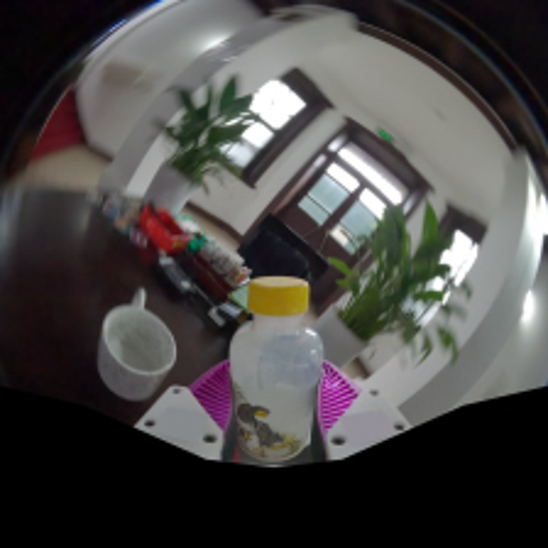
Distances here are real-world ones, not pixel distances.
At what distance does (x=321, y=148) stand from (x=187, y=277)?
3.35 m

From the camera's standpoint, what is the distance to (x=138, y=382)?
16.6 centimetres

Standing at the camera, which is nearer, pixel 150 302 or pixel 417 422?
pixel 150 302

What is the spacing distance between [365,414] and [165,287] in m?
0.43

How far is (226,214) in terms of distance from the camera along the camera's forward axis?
3.44 meters

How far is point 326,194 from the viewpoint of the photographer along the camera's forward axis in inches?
134.29

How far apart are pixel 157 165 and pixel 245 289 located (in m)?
1.22

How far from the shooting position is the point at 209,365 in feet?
1.09

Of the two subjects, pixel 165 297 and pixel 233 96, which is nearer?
pixel 165 297

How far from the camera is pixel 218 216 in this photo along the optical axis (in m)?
3.41

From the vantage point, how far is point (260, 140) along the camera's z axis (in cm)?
306.9

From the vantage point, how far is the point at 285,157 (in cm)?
314.2

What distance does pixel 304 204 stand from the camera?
3534mm

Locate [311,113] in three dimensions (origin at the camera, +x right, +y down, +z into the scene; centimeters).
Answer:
(62.0, -264.7, 277.3)

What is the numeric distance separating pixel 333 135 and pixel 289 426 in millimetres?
3745

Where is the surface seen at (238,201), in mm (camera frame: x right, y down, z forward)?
(-595, -1182, 3377)

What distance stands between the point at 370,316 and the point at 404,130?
3.50 m

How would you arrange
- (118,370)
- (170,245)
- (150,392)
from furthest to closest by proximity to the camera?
(170,245) > (150,392) > (118,370)

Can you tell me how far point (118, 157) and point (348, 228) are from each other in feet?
11.00

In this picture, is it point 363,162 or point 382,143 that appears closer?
point 382,143

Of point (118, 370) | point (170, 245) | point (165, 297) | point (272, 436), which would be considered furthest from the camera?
point (170, 245)

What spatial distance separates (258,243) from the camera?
1050 mm

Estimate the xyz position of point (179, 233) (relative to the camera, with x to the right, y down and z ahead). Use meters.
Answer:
(-0.264, -0.111, 0.550)
